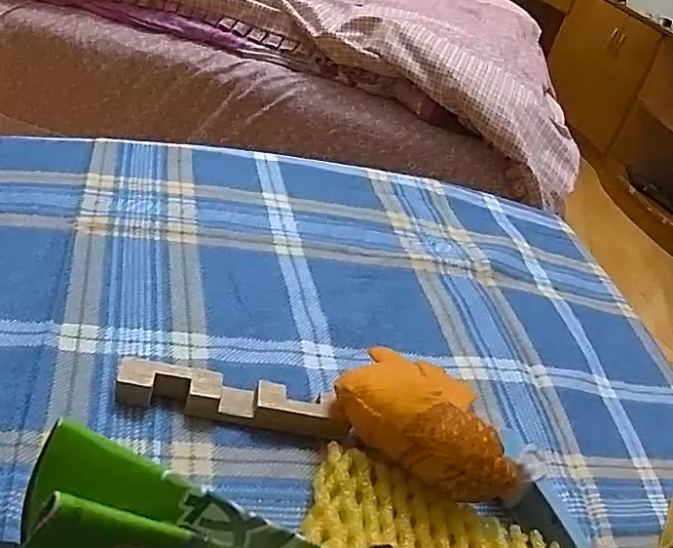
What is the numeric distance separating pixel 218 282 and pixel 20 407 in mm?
96

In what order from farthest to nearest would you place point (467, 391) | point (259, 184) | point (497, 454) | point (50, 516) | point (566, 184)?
point (566, 184) → point (259, 184) → point (467, 391) → point (497, 454) → point (50, 516)

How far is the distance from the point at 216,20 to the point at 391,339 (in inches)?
28.87

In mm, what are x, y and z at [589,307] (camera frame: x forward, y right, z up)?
(327, 148, -13)

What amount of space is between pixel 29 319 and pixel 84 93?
778 millimetres

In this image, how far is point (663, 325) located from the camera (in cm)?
172.4

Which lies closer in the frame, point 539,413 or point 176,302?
point 176,302

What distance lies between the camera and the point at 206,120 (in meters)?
0.82

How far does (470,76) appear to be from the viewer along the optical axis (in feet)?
2.44

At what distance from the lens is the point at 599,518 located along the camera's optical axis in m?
0.20

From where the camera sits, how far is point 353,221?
302mm

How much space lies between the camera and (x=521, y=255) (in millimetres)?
340

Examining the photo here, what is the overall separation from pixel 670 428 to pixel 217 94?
2.333ft

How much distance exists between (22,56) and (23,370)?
0.88 metres

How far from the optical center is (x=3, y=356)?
0.17 m

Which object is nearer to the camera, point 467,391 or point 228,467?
point 228,467

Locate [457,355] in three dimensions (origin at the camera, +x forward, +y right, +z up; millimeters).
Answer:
(247, 51, -32)

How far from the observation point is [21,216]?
0.23 metres

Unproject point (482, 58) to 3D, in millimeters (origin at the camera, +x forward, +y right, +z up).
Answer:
(797, 215, 308)

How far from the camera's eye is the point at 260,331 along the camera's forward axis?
0.22 metres

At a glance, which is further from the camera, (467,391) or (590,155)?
(590,155)

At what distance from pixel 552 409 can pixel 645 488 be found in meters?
0.06

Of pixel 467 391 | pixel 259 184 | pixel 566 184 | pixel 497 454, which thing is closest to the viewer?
pixel 497 454
